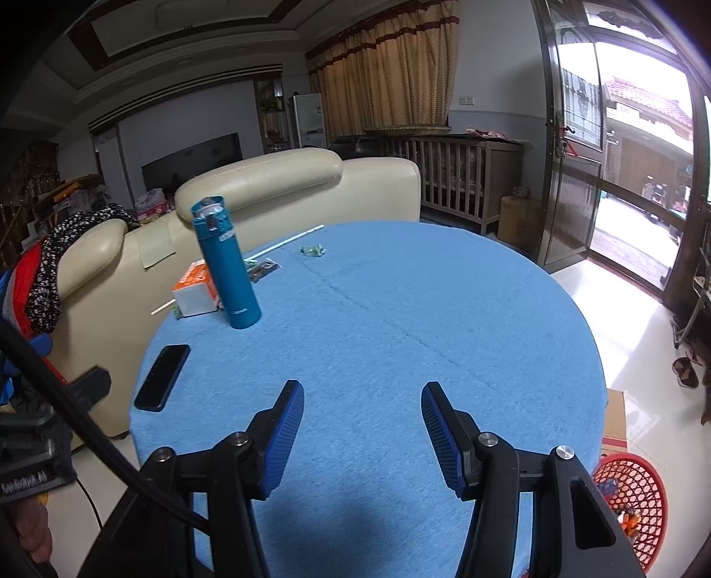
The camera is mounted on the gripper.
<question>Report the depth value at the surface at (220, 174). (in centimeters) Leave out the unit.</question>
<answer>61.8</answer>
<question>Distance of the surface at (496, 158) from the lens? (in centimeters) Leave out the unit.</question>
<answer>160.2</answer>
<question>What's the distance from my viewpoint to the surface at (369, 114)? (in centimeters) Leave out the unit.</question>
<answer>293.8</answer>
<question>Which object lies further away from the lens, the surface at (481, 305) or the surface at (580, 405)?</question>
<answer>surface at (481, 305)</answer>
